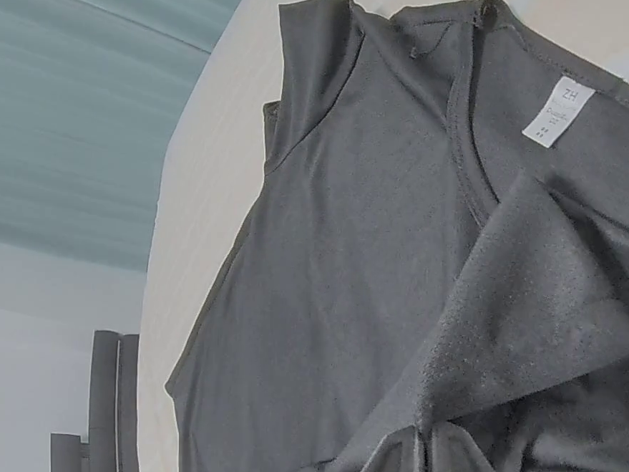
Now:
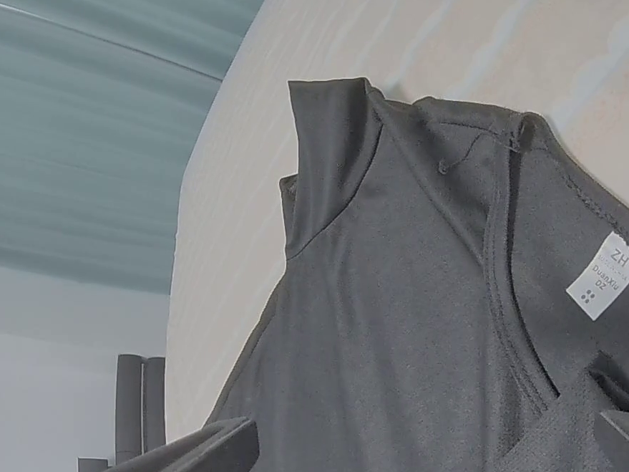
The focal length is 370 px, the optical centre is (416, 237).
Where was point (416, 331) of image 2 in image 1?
[382, 204]
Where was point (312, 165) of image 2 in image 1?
[295, 79]
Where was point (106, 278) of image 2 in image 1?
[88, 252]
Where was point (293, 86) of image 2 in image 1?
[283, 8]
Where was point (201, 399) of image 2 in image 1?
[173, 343]
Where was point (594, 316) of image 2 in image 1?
[547, 145]
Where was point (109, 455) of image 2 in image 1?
[82, 432]
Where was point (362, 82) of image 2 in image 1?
[346, 0]
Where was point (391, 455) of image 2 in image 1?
[353, 335]
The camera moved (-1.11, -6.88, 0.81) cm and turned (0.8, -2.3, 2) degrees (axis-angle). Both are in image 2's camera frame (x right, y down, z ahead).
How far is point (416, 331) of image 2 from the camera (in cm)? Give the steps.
Same point in image 1: (382, 204)
Lens distortion: small
Corrected for the turn = (382, 204) rotated by (-0.8, 2.3, -2) degrees = (396, 210)
Disparity in y = 210 - 331 = -121 px
Pixels from centre = 210 - 237 = -27 px
Depth = (focal length * move down - pixels from centre * move ahead) / disparity = (370 * (-6.88) - (-27) * 0.81) / (-121) = (-2545.6 - (-21.87)) / (-121) = -2523.73 / (-121) = 20.9 cm
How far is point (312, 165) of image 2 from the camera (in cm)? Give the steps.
Same point in image 1: (295, 79)
Lens distortion: too large to triangulate
Depth ~ 29.4 cm
